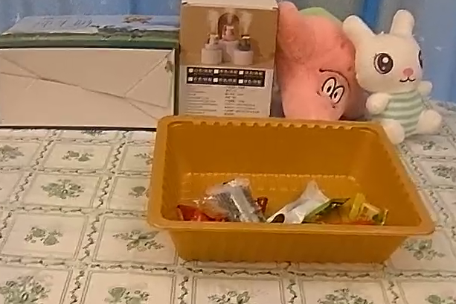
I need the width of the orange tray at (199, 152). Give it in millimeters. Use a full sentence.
The orange tray at (199, 152) is roughly 273 millimeters across.
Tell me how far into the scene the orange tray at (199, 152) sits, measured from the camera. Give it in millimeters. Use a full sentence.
From the viewpoint of this photo, the orange tray at (199, 152) is 664 millimeters away.
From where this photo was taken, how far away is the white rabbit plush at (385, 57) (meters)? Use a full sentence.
In camera coordinates, the white rabbit plush at (385, 57) has a depth of 0.734 meters.
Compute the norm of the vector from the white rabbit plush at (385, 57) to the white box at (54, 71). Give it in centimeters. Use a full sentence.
distance from the white rabbit plush at (385, 57) to the white box at (54, 71) is roughly 46.2 centimeters
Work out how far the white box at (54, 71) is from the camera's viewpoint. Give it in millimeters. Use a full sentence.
The depth of the white box at (54, 71) is 726 millimeters.
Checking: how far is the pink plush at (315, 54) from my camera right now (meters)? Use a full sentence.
From the lens, the pink plush at (315, 54) is about 0.767 meters away.
